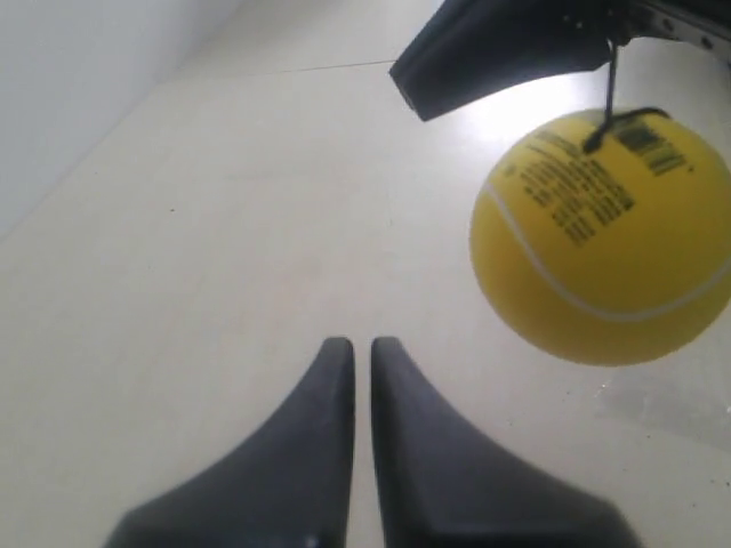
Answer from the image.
In camera coordinates, the point at (231, 134) has a depth of 610 mm.
As for the point at (24, 304) and the point at (541, 57), the farther away is the point at (24, 304).
The point at (24, 304) and the point at (290, 24) are 549 mm apart.
From the camera's viewpoint, the closer of the point at (290, 24) and the point at (549, 484) is the point at (549, 484).
Between the point at (79, 48) and the point at (275, 454), the lens is nearest to the point at (275, 454).
The point at (231, 134) lies at a distance from the point at (541, 57) of about 471 mm.
